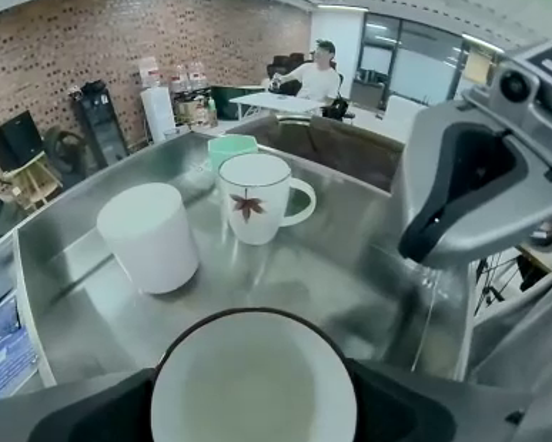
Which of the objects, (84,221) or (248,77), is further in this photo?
(248,77)

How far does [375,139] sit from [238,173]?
0.402 metres

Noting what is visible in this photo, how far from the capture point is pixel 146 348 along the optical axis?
0.519 ft

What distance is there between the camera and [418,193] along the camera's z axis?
0.278 ft

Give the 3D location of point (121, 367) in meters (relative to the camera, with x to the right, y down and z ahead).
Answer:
(-0.143, 0.134, 0.140)

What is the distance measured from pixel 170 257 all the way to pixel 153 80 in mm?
3390

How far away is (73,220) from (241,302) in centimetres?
27.5

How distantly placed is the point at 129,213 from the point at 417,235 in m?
0.206

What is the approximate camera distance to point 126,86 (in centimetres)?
235.4

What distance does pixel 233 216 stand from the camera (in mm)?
242

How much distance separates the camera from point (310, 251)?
0.266 m

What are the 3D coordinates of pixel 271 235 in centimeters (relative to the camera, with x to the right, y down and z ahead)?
(-0.5, 1.8, 26.8)

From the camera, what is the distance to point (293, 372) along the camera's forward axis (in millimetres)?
83

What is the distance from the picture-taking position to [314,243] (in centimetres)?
27.7

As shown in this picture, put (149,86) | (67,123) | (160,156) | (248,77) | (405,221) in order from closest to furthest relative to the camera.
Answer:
(405,221)
(160,156)
(67,123)
(149,86)
(248,77)

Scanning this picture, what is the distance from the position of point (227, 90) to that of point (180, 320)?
147.69 inches

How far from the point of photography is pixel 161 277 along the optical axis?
19.0 cm

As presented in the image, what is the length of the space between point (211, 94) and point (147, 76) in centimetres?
105.1

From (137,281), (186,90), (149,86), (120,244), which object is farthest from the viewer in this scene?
(186,90)

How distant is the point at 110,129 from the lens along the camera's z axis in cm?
217.5

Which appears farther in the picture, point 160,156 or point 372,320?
point 160,156

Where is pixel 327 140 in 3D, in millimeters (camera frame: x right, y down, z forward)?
(131, -205, 544)
